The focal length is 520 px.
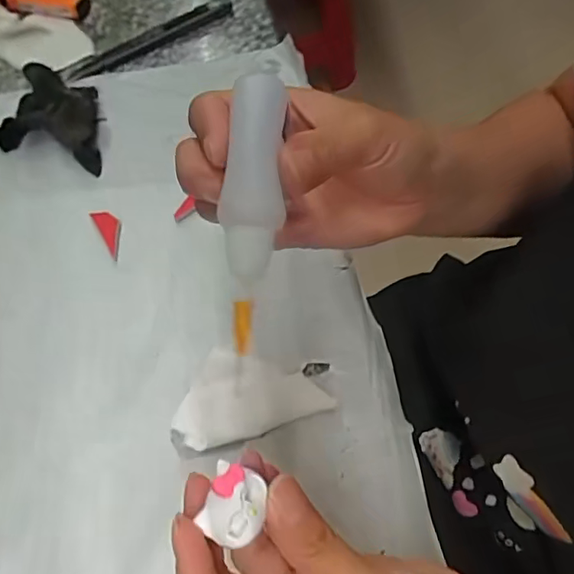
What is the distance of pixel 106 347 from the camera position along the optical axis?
308mm

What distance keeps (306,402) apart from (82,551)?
0.449ft

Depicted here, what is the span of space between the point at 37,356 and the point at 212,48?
27.3 centimetres

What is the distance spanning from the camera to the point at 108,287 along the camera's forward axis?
1.063ft

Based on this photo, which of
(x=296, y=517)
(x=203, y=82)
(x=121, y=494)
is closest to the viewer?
(x=296, y=517)

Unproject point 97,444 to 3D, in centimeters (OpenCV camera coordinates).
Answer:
(-10.5, 8.7, 28.1)

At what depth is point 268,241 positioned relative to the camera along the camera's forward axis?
0.167 meters

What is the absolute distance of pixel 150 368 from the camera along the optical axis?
0.299 metres

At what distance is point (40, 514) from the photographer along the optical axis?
0.266 meters

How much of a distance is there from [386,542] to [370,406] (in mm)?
68

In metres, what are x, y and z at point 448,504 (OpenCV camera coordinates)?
(0.102, 0.138, 0.329)

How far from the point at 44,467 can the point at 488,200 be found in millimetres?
274

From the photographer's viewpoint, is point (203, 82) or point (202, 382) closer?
point (202, 382)

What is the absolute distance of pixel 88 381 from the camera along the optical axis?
299mm

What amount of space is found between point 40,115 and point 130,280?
0.492ft

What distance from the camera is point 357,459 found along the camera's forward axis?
277mm

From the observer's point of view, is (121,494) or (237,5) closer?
(121,494)

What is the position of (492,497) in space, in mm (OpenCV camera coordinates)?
(119, 122, 301)

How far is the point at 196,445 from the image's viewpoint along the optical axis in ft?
0.909

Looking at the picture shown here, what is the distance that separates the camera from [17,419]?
0.289 m

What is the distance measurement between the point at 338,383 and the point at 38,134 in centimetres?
28.1

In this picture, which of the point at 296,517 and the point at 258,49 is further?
the point at 258,49

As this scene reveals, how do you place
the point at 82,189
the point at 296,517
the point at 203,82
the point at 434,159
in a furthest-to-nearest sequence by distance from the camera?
the point at 203,82
the point at 82,189
the point at 434,159
the point at 296,517
